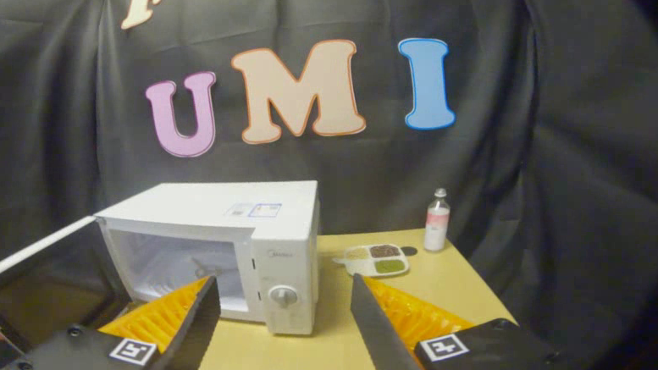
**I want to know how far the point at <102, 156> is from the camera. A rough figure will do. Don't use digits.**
eight hundred eighteen millimetres

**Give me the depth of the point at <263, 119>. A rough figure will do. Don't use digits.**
seven hundred sixty-eight millimetres

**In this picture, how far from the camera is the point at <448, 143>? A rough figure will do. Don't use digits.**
seven hundred seventy-nine millimetres

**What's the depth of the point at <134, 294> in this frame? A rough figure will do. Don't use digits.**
four hundred fifty-two millimetres

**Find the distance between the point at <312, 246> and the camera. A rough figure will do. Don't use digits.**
four hundred twenty-four millimetres

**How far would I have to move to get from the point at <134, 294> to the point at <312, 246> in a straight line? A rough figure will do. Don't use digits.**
four hundred forty-one millimetres

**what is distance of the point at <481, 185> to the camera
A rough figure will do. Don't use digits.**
eight hundred twenty-four millimetres

